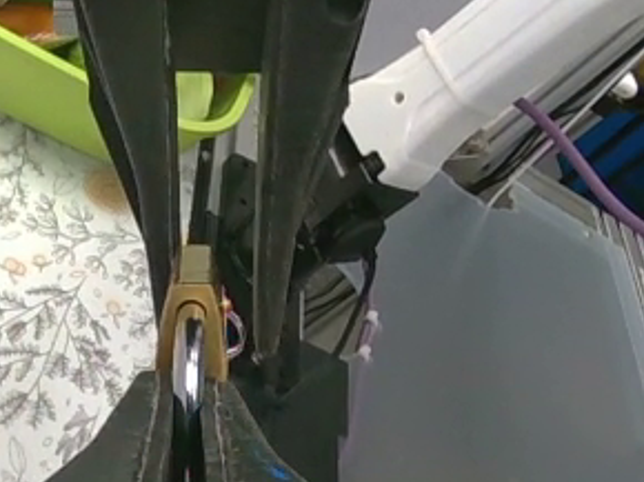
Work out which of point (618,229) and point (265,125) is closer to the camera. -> Point (265,125).
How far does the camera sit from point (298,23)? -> 17.3 centimeters.
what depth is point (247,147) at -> 72.6 centimeters.
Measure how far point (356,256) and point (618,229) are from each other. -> 59.2 centimeters.
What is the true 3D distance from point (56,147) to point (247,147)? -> 18.6 centimeters.
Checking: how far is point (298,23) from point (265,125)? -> 2.2 centimeters.
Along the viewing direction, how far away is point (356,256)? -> 58.6 centimeters.
